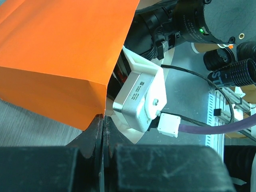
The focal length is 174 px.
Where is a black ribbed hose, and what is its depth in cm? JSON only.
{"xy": [233, 74], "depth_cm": 60.3}
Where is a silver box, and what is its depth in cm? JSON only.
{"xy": [140, 97], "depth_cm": 13.8}
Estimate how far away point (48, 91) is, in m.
0.165
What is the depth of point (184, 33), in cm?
17.8
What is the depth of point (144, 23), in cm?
18.7
